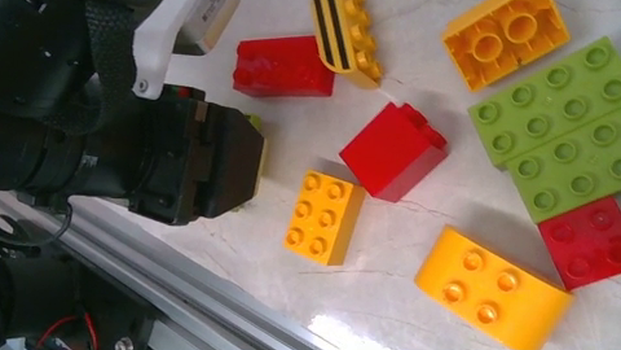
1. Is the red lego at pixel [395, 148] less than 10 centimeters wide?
Yes.
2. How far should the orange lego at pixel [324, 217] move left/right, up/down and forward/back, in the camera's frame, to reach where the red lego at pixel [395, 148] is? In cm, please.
Right: 3.3 centimeters, up: 3.4 centimeters, back: 3.2 centimeters.
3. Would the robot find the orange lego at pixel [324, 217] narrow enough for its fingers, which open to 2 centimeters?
No.
